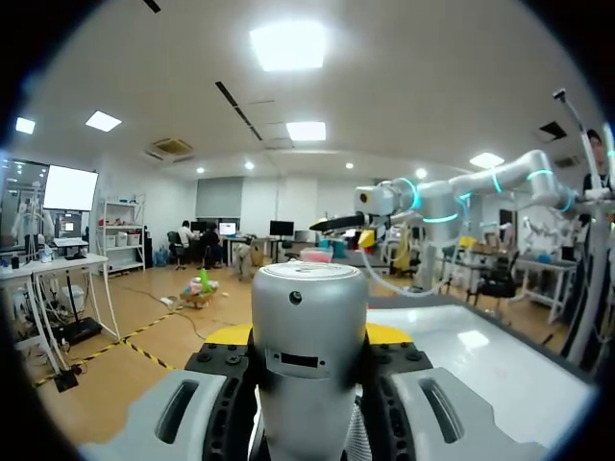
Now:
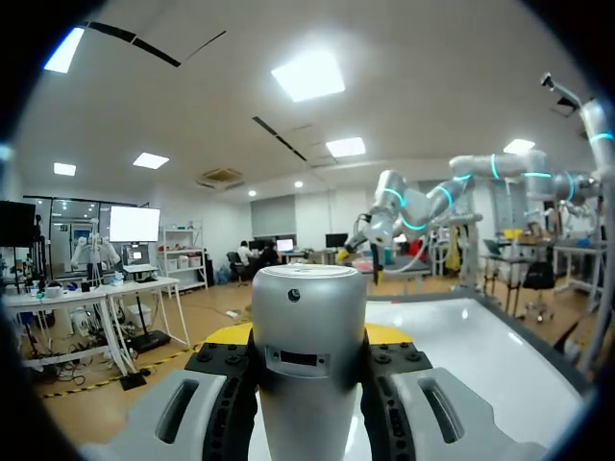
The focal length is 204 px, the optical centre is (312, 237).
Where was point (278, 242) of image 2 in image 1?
[220, 225]
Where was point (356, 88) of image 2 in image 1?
[334, 68]
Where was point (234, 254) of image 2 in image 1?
[175, 234]
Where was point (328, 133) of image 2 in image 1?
[291, 112]
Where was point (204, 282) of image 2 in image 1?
[142, 263]
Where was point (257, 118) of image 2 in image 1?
[220, 84]
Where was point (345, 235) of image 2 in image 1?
[291, 224]
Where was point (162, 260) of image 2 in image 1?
[101, 236]
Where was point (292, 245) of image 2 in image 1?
[235, 229]
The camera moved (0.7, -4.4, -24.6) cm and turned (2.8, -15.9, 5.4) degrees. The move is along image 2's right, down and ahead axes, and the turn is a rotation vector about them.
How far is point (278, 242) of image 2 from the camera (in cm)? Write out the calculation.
Match in image 1: (220, 225)
Lens distortion: too large to triangulate
Estimated depth ≈ 528.7 cm
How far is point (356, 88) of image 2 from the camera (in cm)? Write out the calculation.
Match in image 1: (334, 68)
Lens distortion: too large to triangulate
Estimated depth ≈ 177.6 cm
